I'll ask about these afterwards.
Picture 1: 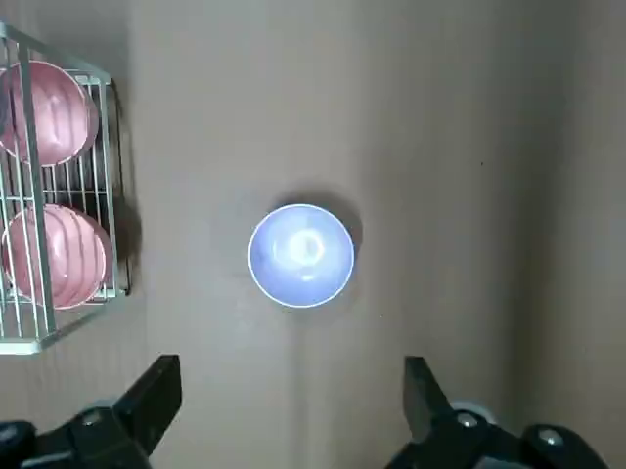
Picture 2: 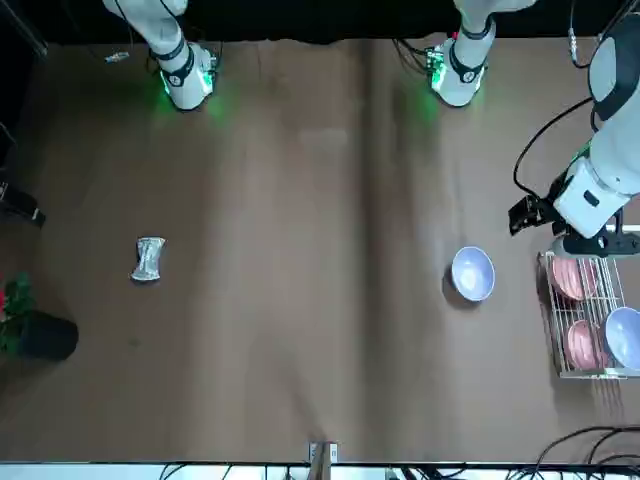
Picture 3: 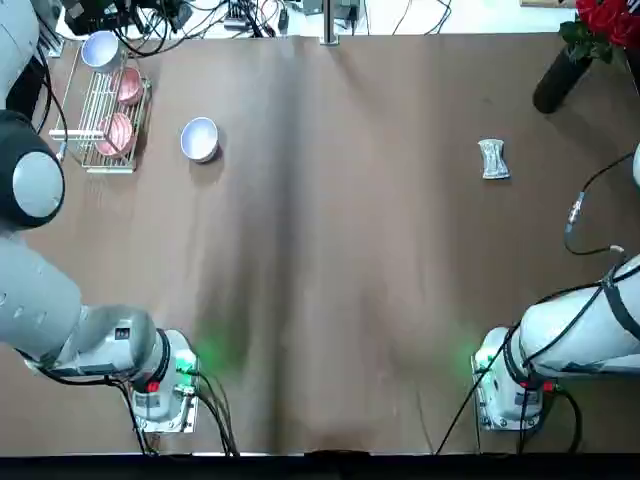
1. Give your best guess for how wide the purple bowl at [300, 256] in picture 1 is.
I'd put it at 5.4 inches.
